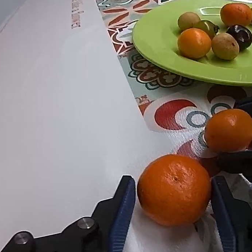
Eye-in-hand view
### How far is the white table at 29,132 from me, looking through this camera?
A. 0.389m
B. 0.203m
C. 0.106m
B

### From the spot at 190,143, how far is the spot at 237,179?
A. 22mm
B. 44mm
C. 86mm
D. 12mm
B

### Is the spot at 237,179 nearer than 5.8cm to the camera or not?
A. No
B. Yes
A

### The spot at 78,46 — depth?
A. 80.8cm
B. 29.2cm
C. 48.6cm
B

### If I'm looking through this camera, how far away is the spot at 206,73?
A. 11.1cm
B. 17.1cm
B

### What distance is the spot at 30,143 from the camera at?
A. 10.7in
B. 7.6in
B

